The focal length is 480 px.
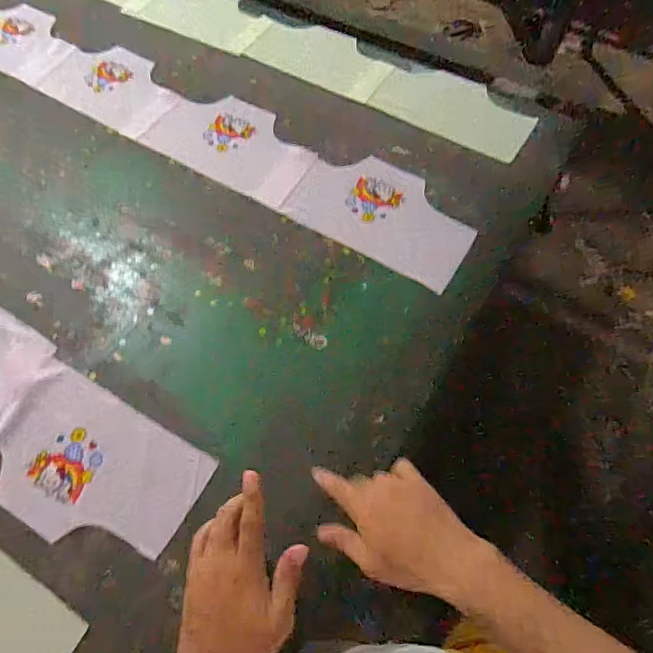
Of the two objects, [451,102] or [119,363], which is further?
[451,102]

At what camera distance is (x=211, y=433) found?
594mm

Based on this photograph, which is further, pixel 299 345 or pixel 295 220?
pixel 295 220

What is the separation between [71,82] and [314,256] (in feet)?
1.94

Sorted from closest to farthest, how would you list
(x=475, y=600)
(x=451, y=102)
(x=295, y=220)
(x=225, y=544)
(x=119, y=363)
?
(x=475, y=600), (x=225, y=544), (x=119, y=363), (x=295, y=220), (x=451, y=102)

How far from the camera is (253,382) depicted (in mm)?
617

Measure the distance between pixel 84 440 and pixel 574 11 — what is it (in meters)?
1.25

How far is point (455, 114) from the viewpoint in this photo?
784 millimetres

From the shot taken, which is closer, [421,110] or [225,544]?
[225,544]

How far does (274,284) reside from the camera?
0.68m

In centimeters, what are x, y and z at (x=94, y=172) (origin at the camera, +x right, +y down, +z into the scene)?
(-38.0, -25.2, 78.2)

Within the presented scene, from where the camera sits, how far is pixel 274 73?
852 mm

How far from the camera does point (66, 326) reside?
659 mm

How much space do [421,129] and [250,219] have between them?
0.32m

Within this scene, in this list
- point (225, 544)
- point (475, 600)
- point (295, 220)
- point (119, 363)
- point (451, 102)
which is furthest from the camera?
point (451, 102)

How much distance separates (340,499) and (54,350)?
0.44 m

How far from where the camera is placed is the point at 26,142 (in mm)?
812

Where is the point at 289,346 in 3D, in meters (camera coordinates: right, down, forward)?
(-0.049, 0.027, 0.638)

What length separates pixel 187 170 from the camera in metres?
0.77

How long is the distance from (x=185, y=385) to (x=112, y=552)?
203 millimetres

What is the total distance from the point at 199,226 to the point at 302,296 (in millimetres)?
201

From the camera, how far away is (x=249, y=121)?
810 mm

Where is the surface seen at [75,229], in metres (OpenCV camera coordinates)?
(-0.387, -0.150, 0.735)
